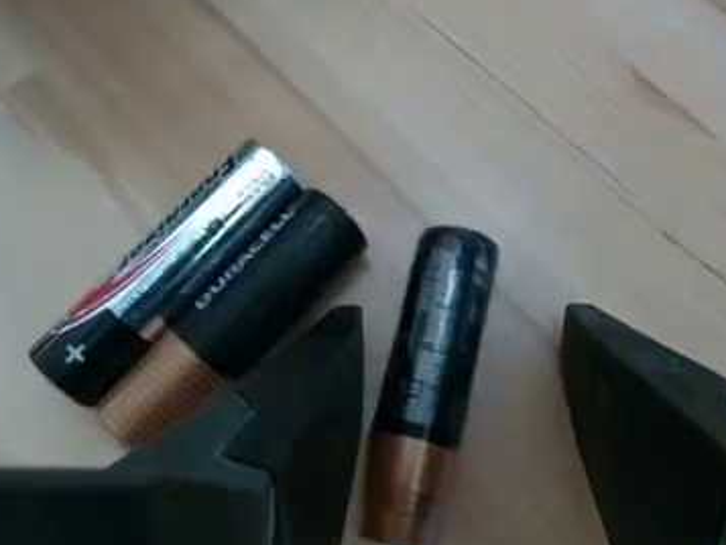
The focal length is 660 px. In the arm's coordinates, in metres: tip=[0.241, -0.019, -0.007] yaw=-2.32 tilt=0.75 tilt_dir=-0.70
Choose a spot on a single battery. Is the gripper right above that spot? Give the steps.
Single battery: at (424, 387)
Going straight down, the gripper lands at: (462, 335)
Offset right in the picture ≈ -0.007 m
Offset up in the picture ≈ -0.010 m
Picture right, in the arm's axes = (cos(yaw), sin(yaw)) = (cos(-2.32), sin(-2.32)) = (-0.681, -0.732)
Picture up, in the arm's axes = (-sin(yaw), cos(yaw)) = (0.732, -0.681)
Move = offset right · picture right + offset up · picture up = -0.007 · (-0.681, -0.732) + (-0.010) · (0.732, -0.681) = (-0.003, 0.012) m
New position = tip + move = (0.241, -0.019) + (-0.003, 0.012) = (0.238, -0.007) m
Length of the move = √((-0.003)² + 0.012²) = 0.012 m
Lined up (within 0.02 m)? 0.012 < 0.02, so yes
